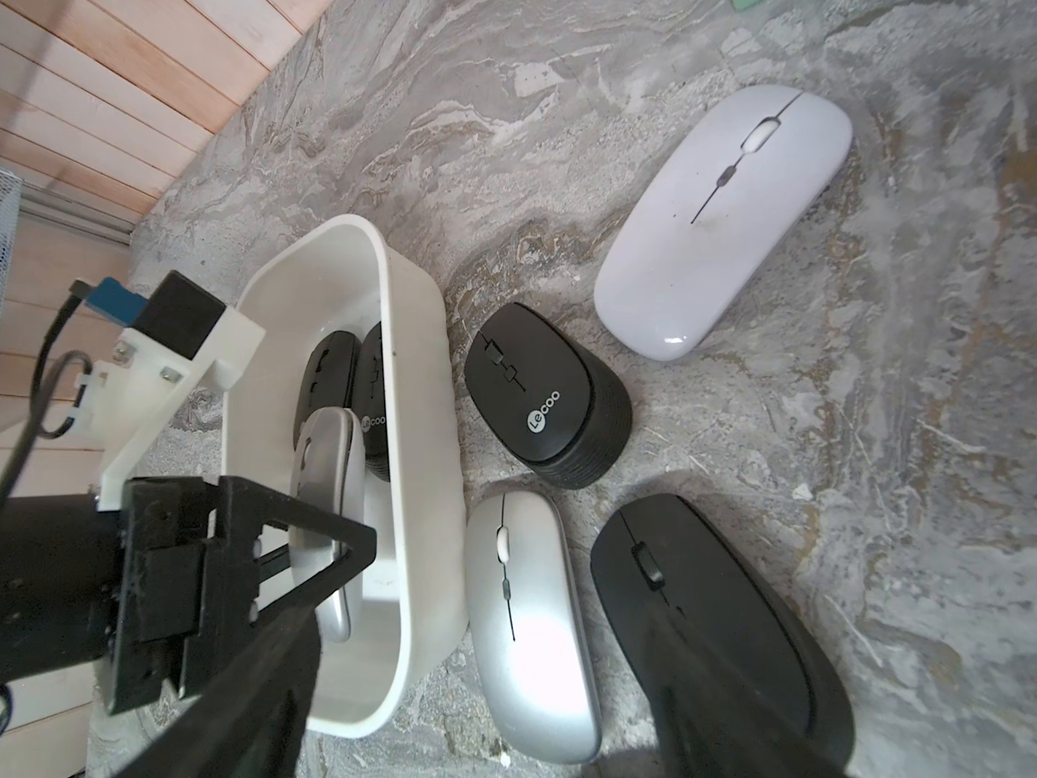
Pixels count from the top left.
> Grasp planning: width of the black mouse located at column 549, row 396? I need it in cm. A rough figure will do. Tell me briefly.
6 centimetres wide.
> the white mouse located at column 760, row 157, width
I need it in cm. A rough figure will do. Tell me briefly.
Around 6 centimetres, I'd say.
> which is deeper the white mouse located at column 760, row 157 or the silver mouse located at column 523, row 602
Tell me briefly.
Probably the silver mouse.
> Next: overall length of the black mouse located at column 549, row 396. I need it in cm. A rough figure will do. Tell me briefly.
Maybe 10 centimetres.
